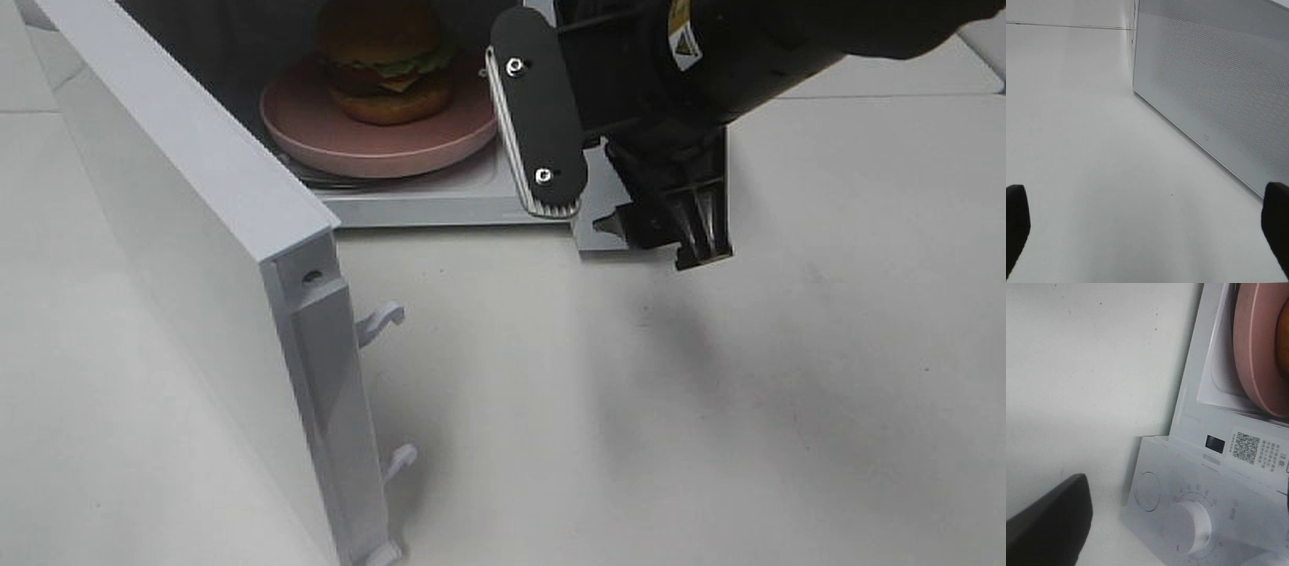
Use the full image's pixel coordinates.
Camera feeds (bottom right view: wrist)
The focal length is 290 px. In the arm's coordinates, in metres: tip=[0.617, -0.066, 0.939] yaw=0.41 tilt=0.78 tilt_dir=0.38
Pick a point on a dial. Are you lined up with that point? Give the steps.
Dial: at (1193, 521)
Spot straight below the gripper: (1030, 395)
Error right in the picture ≈ 0.054 m
Error up in the picture ≈ -0.078 m
Picture right, in the arm's axes = (cos(yaw), sin(yaw)) = (cos(0.41), sin(0.41)) = (0.917, 0.399)
Picture up, in the arm's axes = (-sin(yaw), cos(yaw)) = (-0.399, 0.917)
Move = error right · picture right + error up · picture up = 0.054 · (0.917, 0.399) + (-0.078) · (-0.399, 0.917) = (0.081, -0.050) m
New position = tip + move = (0.617, -0.066) + (0.081, -0.050) = (0.698, -0.116) m
Length of the move = √(0.081² + (-0.050)²) = 0.095 m
Lined up (within 0.02 m)? 0.095 ≥ 0.02, so no
